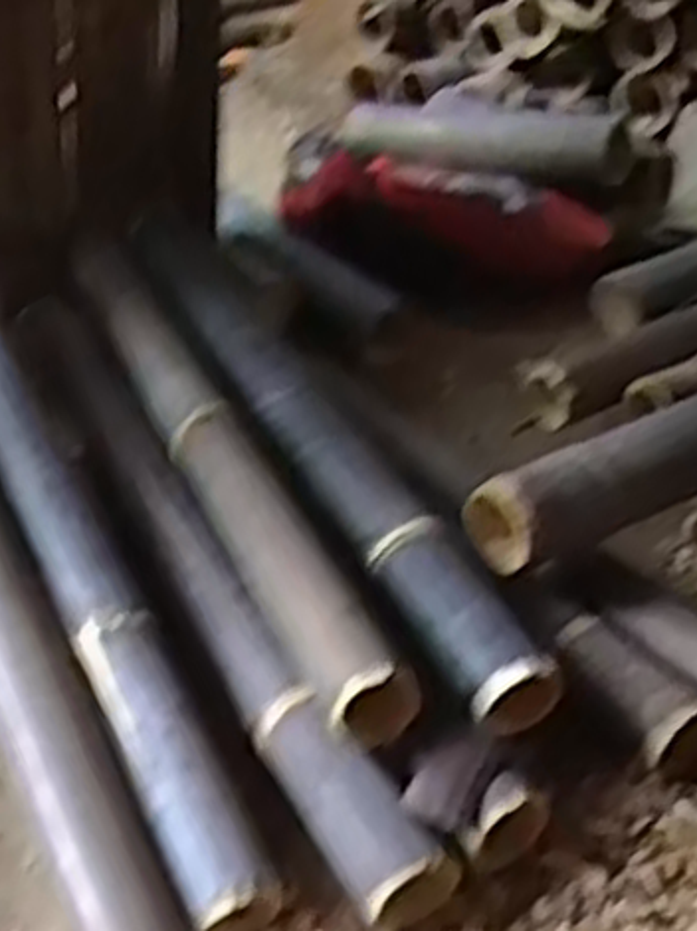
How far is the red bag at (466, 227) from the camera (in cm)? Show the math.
Edge pixels: (280, 200), (608, 259)
Actual span ≈ 35.8 cm
Span in pixels = √((608 − 280)² + (259 − 200)²) = 333 px
Focal length ≈ 1350 px
Distance from the camera = focal length × actual span / span in pixels = 1350 × 35.8 / 333 = 145.1 cm
